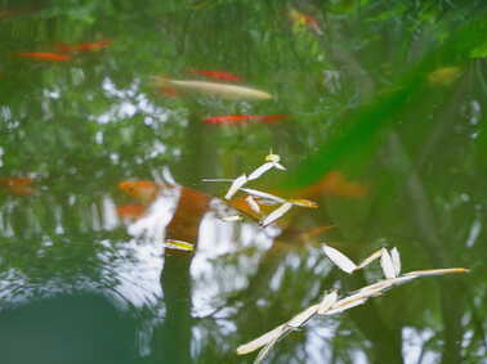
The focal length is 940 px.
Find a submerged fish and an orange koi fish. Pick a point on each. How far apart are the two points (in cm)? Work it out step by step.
Submerged fish: at (214, 89), depth ≈ 207.3 cm
Orange koi fish: at (245, 118), depth ≈ 195.8 cm
Offset in the image plane ≈ 10.0 cm
Depth offset = 207.3 - 195.8 = 11.5 cm
Total distance = √(offset in the image plane² + depth offset²) = √(10.0² + 11.5²) = 15.2 cm
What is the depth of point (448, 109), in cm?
195.4
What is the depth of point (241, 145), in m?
1.87
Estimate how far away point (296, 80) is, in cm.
214.6
